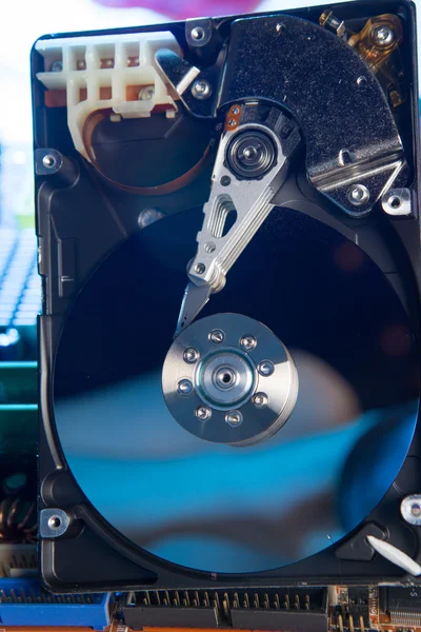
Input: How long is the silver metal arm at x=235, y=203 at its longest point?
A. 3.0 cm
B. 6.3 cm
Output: B.
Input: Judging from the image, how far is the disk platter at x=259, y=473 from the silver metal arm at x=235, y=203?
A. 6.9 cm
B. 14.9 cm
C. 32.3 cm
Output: A.
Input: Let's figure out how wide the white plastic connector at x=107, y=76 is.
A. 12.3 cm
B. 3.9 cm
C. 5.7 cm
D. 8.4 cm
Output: B.
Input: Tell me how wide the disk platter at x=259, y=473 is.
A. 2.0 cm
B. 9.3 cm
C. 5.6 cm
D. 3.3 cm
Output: B.
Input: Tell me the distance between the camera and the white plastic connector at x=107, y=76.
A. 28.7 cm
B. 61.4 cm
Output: A.
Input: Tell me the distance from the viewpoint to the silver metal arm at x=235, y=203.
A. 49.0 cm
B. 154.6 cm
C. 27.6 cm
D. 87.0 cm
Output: C.
